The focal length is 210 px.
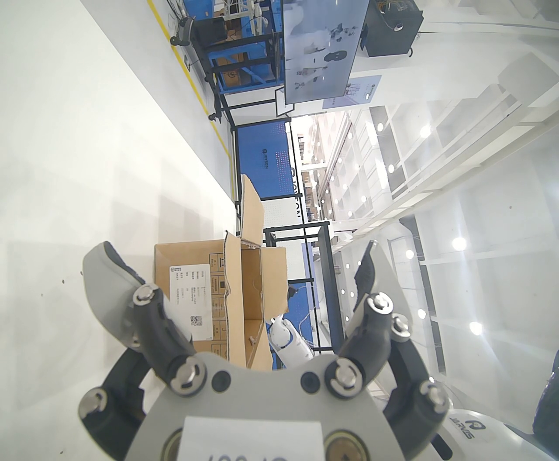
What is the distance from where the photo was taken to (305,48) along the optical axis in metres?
2.18

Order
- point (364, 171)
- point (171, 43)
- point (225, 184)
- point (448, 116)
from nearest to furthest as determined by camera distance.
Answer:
1. point (171, 43)
2. point (225, 184)
3. point (448, 116)
4. point (364, 171)

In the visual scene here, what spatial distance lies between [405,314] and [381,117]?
18.590 ft

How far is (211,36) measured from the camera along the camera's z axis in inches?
81.97

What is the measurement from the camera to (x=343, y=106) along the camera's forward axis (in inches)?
141.25

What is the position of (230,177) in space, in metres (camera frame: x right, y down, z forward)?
(-0.600, -0.921, 3.418)

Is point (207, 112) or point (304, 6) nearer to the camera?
point (304, 6)

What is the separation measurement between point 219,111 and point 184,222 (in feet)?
9.85

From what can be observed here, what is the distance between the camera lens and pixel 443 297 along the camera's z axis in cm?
410.6

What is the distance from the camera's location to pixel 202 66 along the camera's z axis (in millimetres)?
2311

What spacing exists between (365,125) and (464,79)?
1.86 m

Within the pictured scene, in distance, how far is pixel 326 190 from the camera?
574.1 centimetres

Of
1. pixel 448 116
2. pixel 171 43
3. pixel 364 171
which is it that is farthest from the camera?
pixel 364 171

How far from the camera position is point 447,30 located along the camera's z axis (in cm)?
271.2

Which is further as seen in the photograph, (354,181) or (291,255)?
(354,181)

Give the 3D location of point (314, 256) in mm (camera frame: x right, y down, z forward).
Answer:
(821, 380, 3646)

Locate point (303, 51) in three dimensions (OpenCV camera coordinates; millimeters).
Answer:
(403, -2006, 2200)

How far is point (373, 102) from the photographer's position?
353.8cm

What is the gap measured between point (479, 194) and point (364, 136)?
255.2cm

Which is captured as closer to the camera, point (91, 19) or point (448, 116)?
point (91, 19)

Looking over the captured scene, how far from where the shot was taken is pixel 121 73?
0.32 metres

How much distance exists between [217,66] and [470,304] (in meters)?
5.72

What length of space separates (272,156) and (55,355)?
3.79 meters
